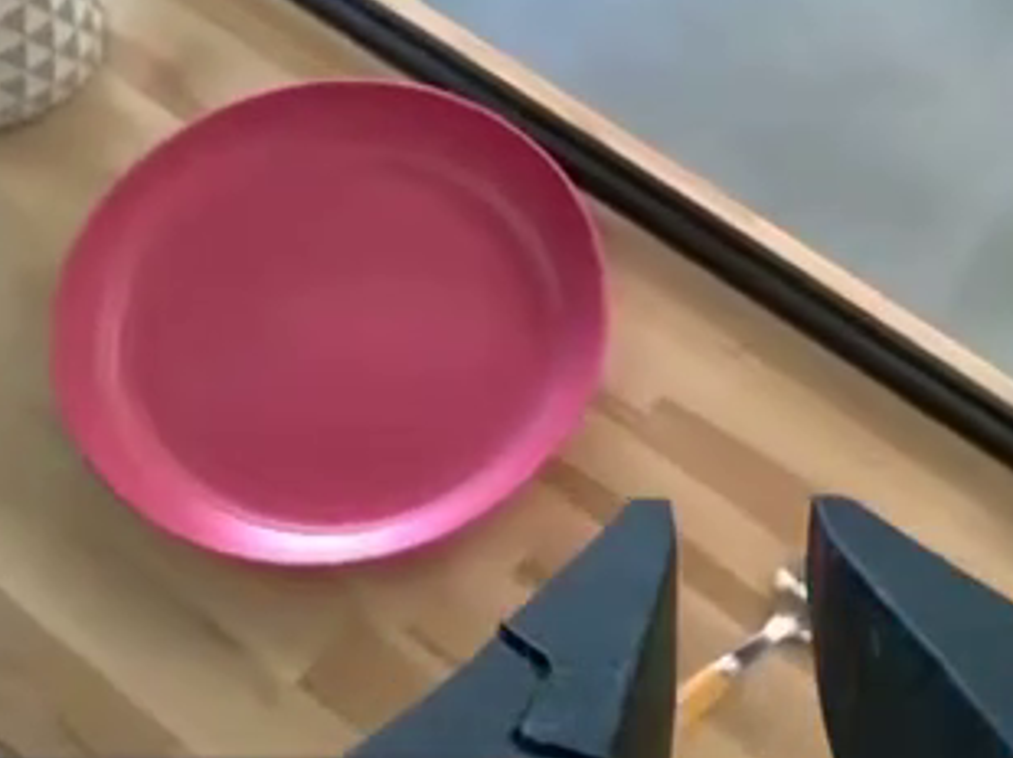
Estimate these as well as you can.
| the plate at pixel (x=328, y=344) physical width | 24.9 centimetres |
